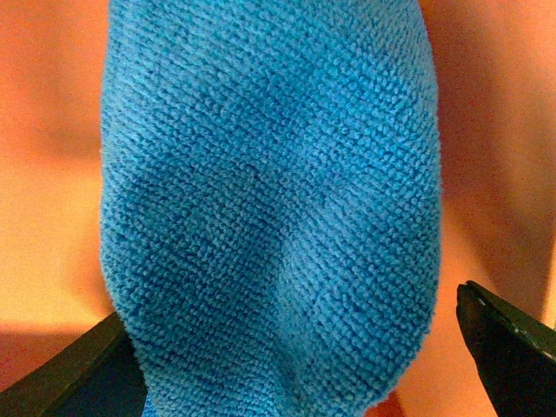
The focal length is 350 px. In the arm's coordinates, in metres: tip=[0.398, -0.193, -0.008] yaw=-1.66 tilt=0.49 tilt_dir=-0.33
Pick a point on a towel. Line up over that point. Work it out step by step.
Towel: at (269, 208)
Spot straight below the gripper: (305, 290)
Offset right in the image ≈ -0.012 m
Offset up in the image ≈ 0.024 m
Image right, in the arm's axes = (cos(yaw), sin(yaw)) = (cos(-1.66), sin(-1.66)) = (-0.089, -0.996)
Image up, in the arm's axes = (-sin(yaw), cos(yaw)) = (0.996, -0.089)
Move = offset right × image right + offset up × image up = -0.012 × (-0.089, -0.996) + 0.024 × (0.996, -0.089) = (0.025, 0.010) m
Target = tip + move = (0.398, -0.193) + (0.025, 0.010) = (0.423, -0.183) m
Distance to move = √(0.025² + 0.010²) = 0.027 m
Already lined up (within 0.02 m)? 0.027 ≥ 0.02, so no
